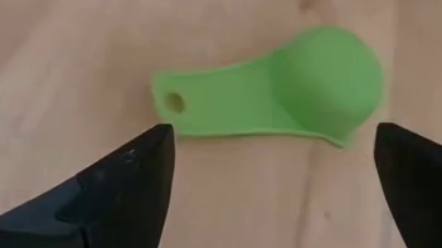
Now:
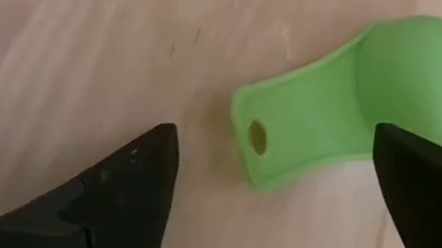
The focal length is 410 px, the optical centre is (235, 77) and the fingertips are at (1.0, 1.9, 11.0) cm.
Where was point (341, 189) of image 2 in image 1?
[265, 151]
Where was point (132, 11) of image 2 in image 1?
[90, 39]
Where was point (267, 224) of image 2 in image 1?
[196, 171]
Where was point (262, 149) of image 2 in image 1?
[179, 110]
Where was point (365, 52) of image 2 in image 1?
[277, 56]
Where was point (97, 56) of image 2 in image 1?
[66, 68]
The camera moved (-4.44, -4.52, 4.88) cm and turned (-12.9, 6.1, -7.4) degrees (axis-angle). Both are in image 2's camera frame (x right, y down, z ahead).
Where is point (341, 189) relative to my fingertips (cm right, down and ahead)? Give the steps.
Match in image 1: (265, 151)
Lens distortion: small
With the camera's turn undone = (265, 151) rotated by (12.9, -6.1, 7.4) degrees = (217, 58)
Shift in y = 58 - 189 = -131 px
Pixels from centre = 58 - 77 = -19 px
Depth = (focal length × move down - pixels from centre × move ahead) / shift = (410 × (-4.52) - (-19) × 4.88) / (-131) = (-1853.2 - (-92.72)) / (-131) = -1760.48 / (-131) = 13.4 cm
Right of the camera = (x - centre x) × depth / focal length = (341 - 235) × 13.4 / 410 = 3.5 cm
Down from the camera = (y - centre y) × depth / focal length = (189 - 77) × 13.4 / 410 = 3.7 cm
From the fingertips = (right, down, depth) - fingertips = (3.5, 3.7, 13.4) - (1.0, 1.9, 11.0) = (2.5, 1.8, 2.4) cm
Would the fingertips close on that exact spot? no
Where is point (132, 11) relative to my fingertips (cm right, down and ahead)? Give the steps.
Match in image 1: (90, 39)
Lens distortion: small
With the camera's turn undone = (90, 39) rotated by (12.9, -6.1, 7.4) degrees = (42, -86)
Shift in y = -86 - 11 = -97 px
Pixels from centre = -86 - 77 = -163 px
Depth = (focal length × move down - pixels from centre × move ahead) / shift = (410 × (-4.52) - (-163) × 4.88) / (-97) = (-1853.2 - (-795.44)) / (-97) = -1057.76 / (-97) = 10.9 cm
Right of the camera = (x - centre x) × depth / focal length = (132 - 235) × 10.9 / 410 = -2.7 cm
Down from the camera = (y - centre y) × depth / focal length = (11 - 77) × 10.9 / 410 = -1.8 cm
From the fingertips = (right, down, depth) - fingertips = (-2.7, -1.8, 10.9) - (1.0, 1.9, 11.0) = (-3.7, -3.7, -0.1) cm
Would the fingertips close on that exact spot? no
